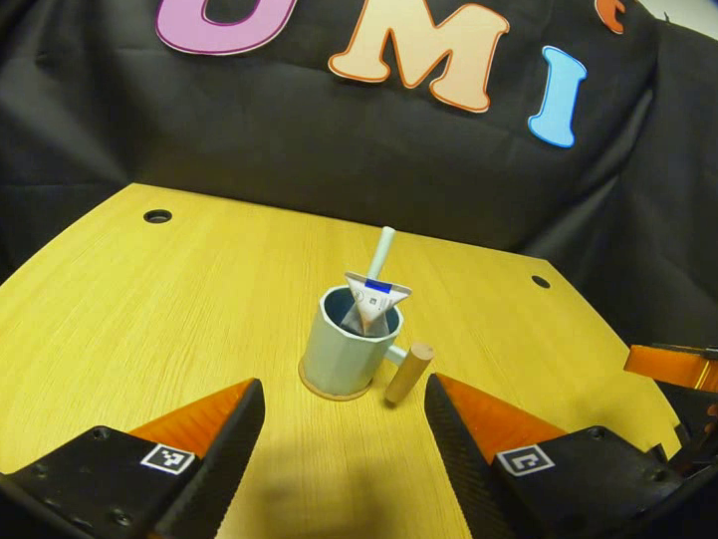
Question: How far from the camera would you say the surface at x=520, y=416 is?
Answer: 0.10 meters

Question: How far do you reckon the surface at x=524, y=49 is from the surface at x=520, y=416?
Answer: 0.76 meters

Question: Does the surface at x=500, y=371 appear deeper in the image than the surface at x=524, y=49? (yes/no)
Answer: No

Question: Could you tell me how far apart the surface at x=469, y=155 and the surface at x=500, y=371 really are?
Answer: 0.50 meters

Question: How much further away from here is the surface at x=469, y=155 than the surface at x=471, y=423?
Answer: 0.52 meters

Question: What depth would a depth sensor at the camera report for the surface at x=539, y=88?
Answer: 0.52 meters

